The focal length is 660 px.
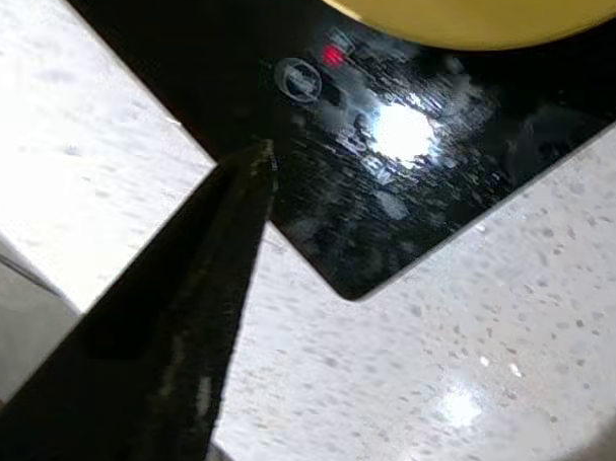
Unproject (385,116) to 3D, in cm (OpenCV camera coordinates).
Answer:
(2.4, -3.5, 19.9)

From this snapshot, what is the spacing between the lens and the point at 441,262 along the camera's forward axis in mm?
219

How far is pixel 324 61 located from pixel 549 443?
0.160m

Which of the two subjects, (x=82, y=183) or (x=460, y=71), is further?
(x=82, y=183)

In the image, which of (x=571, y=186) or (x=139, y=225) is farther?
(x=139, y=225)

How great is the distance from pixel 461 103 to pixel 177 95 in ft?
0.298

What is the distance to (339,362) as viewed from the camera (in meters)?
0.250

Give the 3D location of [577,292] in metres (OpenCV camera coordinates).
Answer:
(0.089, 0.021, 0.207)

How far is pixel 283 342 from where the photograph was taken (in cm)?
25.4

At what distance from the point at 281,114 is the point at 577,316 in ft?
0.385

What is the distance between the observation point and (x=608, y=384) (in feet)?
0.716

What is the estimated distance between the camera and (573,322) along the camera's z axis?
0.697 ft

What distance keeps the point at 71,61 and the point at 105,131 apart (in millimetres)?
24

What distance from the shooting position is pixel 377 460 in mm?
267

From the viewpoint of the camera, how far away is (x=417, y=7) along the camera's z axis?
0.163 metres

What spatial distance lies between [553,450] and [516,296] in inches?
2.67

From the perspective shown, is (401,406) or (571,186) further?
(401,406)

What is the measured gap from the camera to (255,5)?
196 millimetres

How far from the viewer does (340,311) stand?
240 millimetres

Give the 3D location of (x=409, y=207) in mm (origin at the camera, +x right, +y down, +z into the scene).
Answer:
(33, -8, 211)

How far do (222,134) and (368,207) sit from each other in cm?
5.2
